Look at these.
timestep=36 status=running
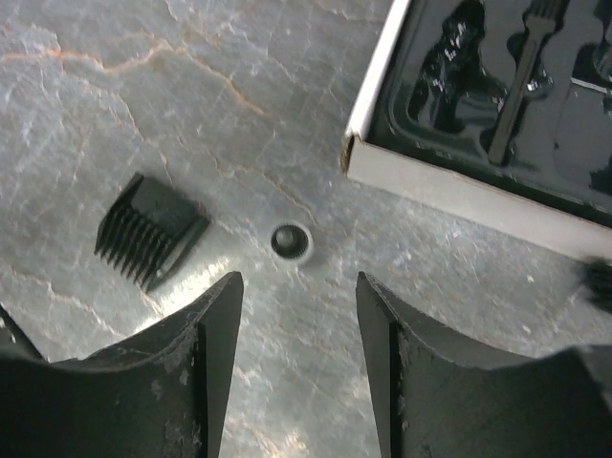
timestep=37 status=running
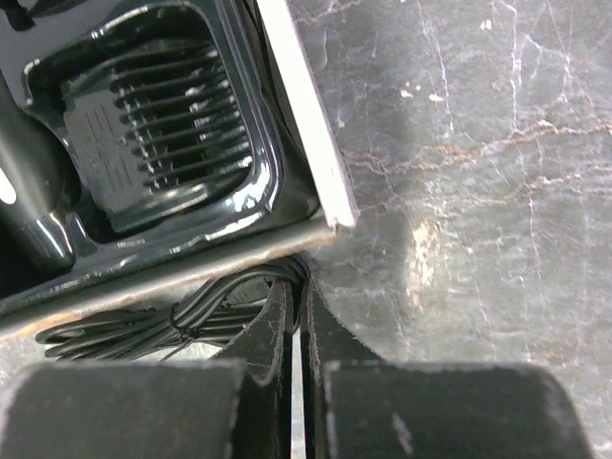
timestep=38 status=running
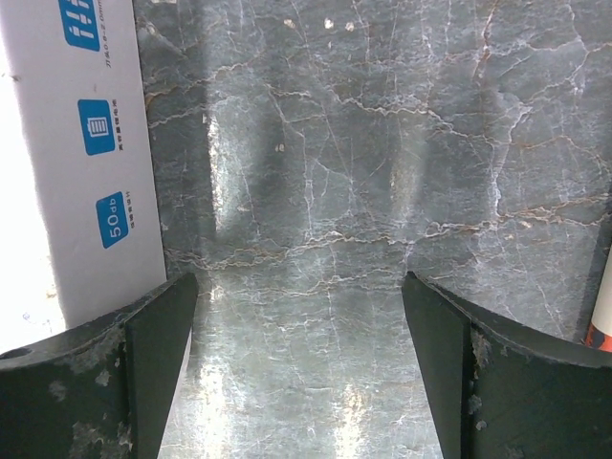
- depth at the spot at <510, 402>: 7.5cm
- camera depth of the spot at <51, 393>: 6.5cm
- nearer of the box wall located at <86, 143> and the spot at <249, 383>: The box wall located at <86, 143>
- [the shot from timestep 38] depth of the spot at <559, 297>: 14.8cm
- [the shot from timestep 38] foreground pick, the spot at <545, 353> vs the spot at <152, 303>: The spot at <545, 353>
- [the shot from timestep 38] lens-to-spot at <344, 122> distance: 13.5cm
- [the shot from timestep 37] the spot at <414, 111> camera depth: 14.4cm
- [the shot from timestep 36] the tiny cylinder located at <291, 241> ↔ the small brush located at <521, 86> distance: 11.7cm
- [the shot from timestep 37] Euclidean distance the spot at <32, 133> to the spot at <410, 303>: 14.2cm
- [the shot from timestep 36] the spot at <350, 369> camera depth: 19.4cm
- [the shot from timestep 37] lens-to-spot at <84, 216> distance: 11.6cm
